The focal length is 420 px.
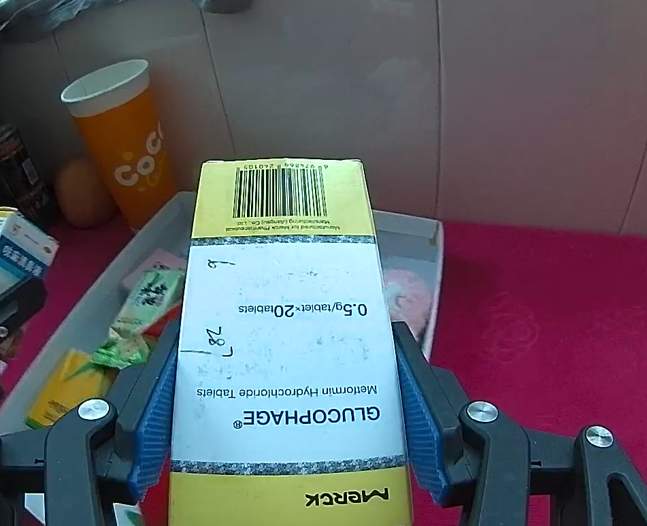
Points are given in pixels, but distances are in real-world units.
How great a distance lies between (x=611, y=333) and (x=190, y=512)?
31.4 cm

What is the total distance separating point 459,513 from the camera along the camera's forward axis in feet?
0.655

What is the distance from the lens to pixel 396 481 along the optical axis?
0.282 feet

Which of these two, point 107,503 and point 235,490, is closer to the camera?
point 107,503

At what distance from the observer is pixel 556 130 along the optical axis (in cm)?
29.6

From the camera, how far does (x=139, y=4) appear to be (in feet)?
0.978

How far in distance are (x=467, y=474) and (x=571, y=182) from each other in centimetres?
33.8

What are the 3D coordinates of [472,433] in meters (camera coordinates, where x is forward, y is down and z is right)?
(0.075, 0.034, 0.030)

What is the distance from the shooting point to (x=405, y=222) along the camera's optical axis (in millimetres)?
329

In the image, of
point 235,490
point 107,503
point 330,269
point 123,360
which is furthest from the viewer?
point 123,360

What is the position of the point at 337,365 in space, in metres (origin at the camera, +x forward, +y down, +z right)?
(0.100, 0.025, 0.004)

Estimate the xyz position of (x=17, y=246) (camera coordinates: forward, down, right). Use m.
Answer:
(0.159, -0.005, -0.143)

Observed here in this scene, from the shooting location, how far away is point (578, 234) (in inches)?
13.65

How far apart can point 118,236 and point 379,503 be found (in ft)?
1.323

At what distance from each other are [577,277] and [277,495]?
324 millimetres

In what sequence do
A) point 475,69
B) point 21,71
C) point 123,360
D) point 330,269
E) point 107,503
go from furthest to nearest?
point 21,71 > point 475,69 > point 123,360 > point 330,269 > point 107,503

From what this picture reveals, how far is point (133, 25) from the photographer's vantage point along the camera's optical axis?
1.030ft

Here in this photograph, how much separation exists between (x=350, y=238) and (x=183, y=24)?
303mm

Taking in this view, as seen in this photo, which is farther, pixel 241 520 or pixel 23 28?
pixel 23 28

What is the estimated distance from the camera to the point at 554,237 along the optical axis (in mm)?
349

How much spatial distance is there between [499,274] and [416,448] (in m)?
0.273

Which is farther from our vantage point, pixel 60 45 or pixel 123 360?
pixel 60 45

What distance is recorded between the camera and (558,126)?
0.293 meters
